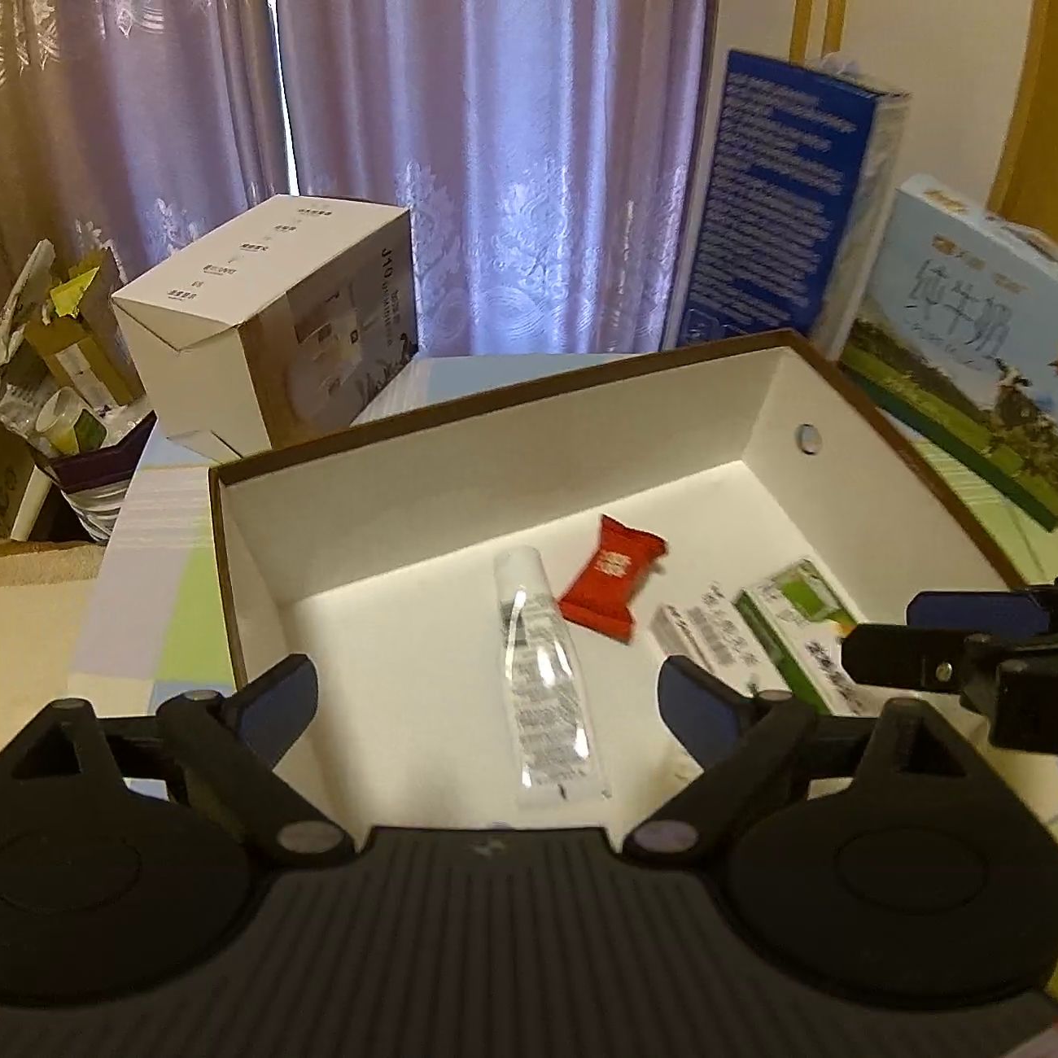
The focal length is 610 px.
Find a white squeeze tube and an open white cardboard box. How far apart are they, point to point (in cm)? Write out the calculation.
White squeeze tube: at (547, 691), depth ≈ 29.9 cm
Open white cardboard box: at (505, 454), depth ≈ 31.7 cm
Offset across the image ≈ 12.3 cm
Depth offset = 31.7 - 29.9 = 1.8 cm
Distance = sqrt(offset across the image^2 + depth offset^2) = sqrt(12.3^2 + 1.8^2) = 12.4 cm
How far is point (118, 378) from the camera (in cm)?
75.6
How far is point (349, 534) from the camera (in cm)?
31.5
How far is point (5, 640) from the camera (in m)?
0.60
